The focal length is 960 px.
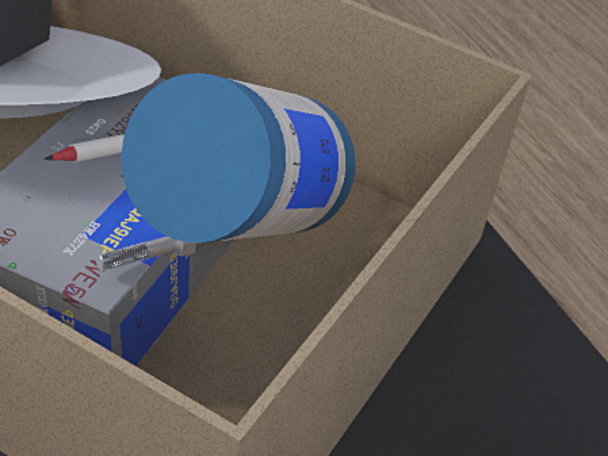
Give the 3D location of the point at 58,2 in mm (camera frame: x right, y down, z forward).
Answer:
(-162, -150, 639)

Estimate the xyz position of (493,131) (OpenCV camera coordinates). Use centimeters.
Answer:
(9.1, -4.6, 45.8)

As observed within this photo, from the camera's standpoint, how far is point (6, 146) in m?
0.580

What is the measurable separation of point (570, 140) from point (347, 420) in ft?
4.409

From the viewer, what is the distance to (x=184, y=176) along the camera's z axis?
0.390 m

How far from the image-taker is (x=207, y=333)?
0.494 meters

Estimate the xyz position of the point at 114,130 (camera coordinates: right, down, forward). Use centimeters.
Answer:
(-9.9, -5.1, 50.6)

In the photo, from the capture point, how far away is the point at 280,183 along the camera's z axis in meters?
0.388

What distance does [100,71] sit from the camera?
1.773 feet

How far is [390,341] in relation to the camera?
1.521 ft

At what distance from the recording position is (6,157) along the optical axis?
57.3 centimetres

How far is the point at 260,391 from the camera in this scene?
1.546 ft

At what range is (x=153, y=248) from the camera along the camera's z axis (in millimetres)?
437
